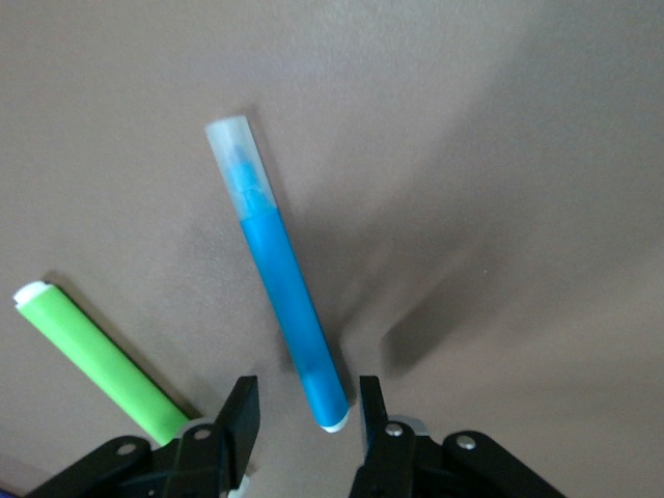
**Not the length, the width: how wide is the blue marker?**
0.5 inches.

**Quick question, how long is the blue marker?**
5.1 inches.

